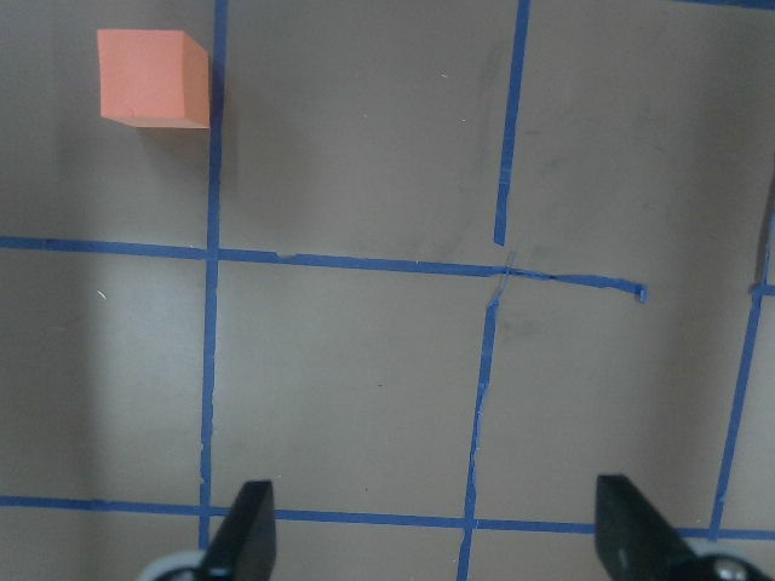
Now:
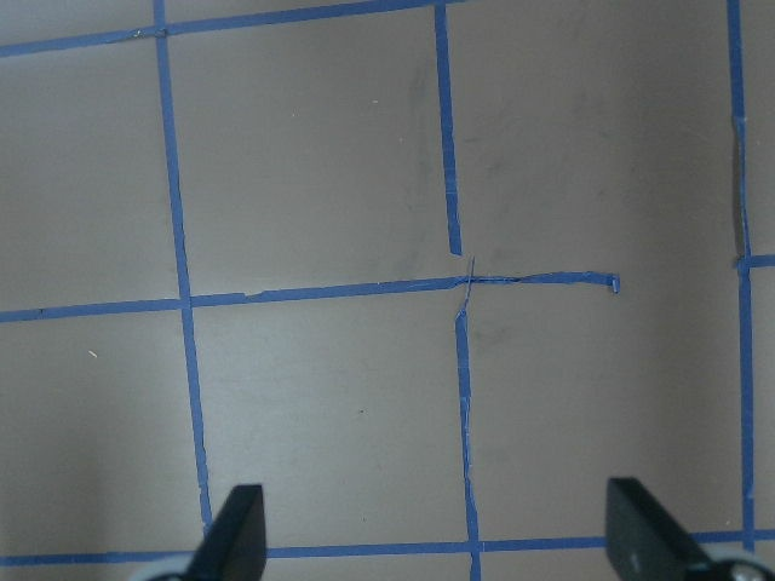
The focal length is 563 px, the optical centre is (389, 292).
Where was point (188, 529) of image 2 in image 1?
[183, 483]
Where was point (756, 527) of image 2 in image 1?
[721, 526]
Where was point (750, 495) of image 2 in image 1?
[721, 498]
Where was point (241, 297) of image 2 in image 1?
[273, 256]
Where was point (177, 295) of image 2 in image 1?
[204, 246]
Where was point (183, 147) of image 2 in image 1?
[231, 87]
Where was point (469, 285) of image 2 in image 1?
[506, 276]
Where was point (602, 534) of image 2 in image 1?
[590, 522]
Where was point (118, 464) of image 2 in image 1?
[116, 411]
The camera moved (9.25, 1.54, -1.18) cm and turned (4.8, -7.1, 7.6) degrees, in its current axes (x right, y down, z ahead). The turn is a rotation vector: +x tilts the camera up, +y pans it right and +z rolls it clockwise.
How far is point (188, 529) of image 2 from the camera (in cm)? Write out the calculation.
In image 1: (183, 483)
Lens distortion: small
With the camera's turn undone = (183, 483) rotated by (-4.8, 7.1, -7.6) degrees = (283, 551)
Parallax in x = 283 - 188 = 95 px
Pixels from centre = 283 - 389 = -106 px
Depth = (focal length × move right - pixels from centre × move ahead) / parallax = (563 × 9.25 - (-106) × (-1.18)) / 95 = (5207.75 - 125.08) / 95 = 5082.67 / 95 = 53.5 cm
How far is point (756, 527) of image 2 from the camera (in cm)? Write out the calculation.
In image 1: (721, 526)
Lens distortion: small
With the camera's turn undone = (721, 526) rotated by (-4.8, 7.1, -7.6) degrees = (875, 551)
Parallax in x = 875 - 756 = 119 px
Pixels from centre = 875 - 389 = 486 px
Depth = (focal length × move right - pixels from centre × move ahead) / parallax = (563 × 9.25 - 486 × (-1.18)) / 119 = (5207.75 - (-573.48)) / 119 = 5781.23 / 119 = 48.6 cm
